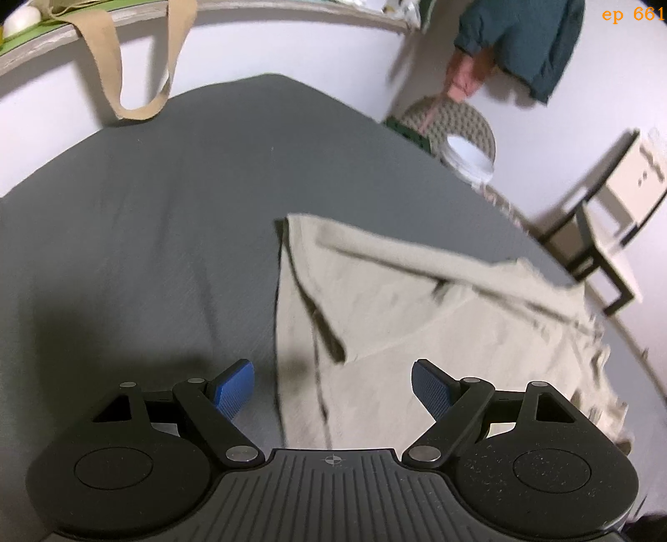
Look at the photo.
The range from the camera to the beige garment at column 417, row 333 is 28.1 cm.
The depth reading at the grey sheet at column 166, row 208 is 26.2 cm.
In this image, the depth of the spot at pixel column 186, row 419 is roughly 7.8 cm.
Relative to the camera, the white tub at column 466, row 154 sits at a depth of 116.1 cm.
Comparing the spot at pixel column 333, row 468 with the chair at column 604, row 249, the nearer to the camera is the spot at pixel column 333, row 468.
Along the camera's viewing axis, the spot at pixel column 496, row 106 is 121.7 cm out.
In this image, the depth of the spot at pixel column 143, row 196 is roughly 26.0 cm.
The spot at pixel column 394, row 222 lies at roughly 35.2 cm from the camera.
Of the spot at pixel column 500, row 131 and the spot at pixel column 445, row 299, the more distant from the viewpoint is the spot at pixel column 500, row 131.
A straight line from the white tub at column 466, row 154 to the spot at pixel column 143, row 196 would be 127.9 cm long.
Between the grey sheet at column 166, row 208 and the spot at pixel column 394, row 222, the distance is 24.3 cm.
